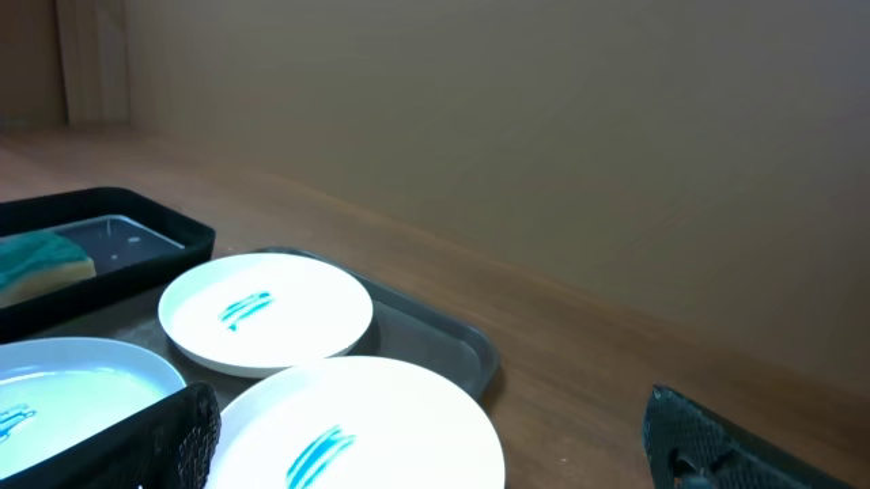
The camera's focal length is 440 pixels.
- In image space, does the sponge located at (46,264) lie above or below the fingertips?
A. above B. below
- A
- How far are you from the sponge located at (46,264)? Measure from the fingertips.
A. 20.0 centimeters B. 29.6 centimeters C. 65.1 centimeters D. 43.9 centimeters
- D
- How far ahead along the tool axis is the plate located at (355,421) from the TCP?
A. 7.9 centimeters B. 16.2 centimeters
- B
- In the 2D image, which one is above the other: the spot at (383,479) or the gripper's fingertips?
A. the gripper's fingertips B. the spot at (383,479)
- A
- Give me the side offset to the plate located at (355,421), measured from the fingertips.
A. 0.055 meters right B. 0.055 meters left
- B
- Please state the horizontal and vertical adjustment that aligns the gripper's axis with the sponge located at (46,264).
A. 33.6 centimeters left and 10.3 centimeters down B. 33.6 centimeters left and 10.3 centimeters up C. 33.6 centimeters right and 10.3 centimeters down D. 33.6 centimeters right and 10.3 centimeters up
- A
